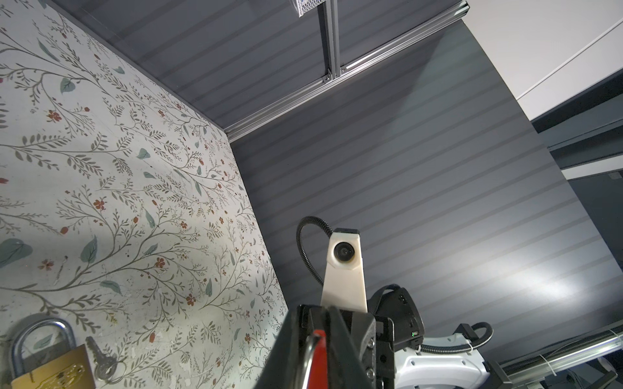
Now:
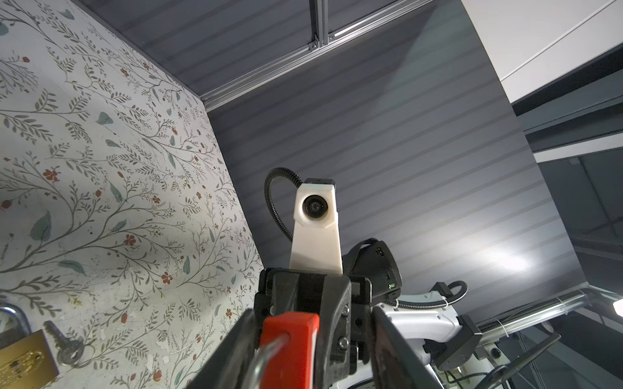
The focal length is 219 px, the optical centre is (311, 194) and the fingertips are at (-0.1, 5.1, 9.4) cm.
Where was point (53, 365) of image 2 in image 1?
[91, 379]
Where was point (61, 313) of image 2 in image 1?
[100, 330]
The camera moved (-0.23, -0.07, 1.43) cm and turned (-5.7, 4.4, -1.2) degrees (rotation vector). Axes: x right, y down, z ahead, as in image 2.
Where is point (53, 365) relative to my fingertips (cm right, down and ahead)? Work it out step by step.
Match in image 1: (91, 379)
Lens distortion: small
With the camera's turn undone = (91, 379) rotated by (5.7, -4.4, 1.2) degrees = (70, 353)
Parallax in x = 70 - 53 = 17 px
Pixels from centre = 70 - 311 = -241 px
Depth = (focal length * move right - pixels from centre * move ahead) / parallax = (219 * (-0.23) - (-241) * 1.43) / 17 = (-50.37 - (-344.63)) / 17 = 294.26 / 17 = 17.3 cm
Right of the camera ≈ -20.5 cm
Down from the camera ≈ 12.6 cm
Offset = (right, down, depth) - fingertips = (-20.5, 12.6, 17.3) - (-0.1, 5.1, 9.4) = (-20.4, 7.5, 7.9) cm
Between the fingers? no
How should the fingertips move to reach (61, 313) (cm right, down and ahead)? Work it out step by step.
Match in image 1: (100, 330)
Lens distortion: small, but non-square pixels can throw off triangulation
Estimated depth ≈ 20.8 cm
Right of the camera ≈ -23.8 cm
Down from the camera ≈ 10.6 cm
Offset = (right, down, depth) - fingertips = (-23.8, 10.6, 20.8) - (-0.1, 5.1, 9.4) = (-23.7, 5.5, 11.4) cm
Between the fingers? no
